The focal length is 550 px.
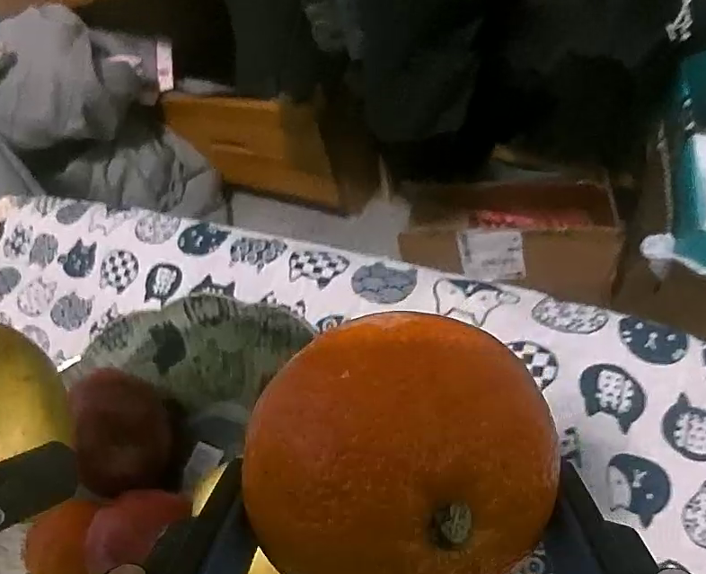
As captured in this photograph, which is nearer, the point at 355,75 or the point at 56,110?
the point at 355,75

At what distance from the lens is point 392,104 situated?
49.3 cm

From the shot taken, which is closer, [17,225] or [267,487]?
[267,487]

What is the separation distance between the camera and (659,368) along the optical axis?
257 millimetres

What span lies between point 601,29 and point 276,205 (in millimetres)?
657

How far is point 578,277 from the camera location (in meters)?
0.637

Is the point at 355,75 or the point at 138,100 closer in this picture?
the point at 355,75

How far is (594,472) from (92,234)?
1.355ft

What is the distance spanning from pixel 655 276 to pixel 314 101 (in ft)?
1.655

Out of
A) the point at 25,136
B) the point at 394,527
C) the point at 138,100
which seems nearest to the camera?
the point at 394,527

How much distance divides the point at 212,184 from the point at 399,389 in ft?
2.974

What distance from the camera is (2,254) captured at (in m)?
0.465

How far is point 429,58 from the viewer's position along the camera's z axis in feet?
1.486

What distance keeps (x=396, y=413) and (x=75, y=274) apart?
0.417 metres

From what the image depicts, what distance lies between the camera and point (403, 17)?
1.392 ft

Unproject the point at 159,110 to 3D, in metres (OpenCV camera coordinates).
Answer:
(-0.341, -0.312, 0.898)

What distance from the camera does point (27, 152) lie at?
0.704m

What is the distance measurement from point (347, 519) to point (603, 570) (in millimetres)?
41

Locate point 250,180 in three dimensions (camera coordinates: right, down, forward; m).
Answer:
(-0.177, -0.184, 0.932)

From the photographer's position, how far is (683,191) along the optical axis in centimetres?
38.1

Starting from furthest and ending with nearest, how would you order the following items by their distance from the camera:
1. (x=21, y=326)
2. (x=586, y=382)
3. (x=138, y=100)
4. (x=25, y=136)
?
(x=138, y=100)
(x=25, y=136)
(x=21, y=326)
(x=586, y=382)

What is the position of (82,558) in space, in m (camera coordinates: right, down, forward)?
(-0.143, 0.135, 0.236)

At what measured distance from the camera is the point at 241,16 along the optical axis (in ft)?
1.800
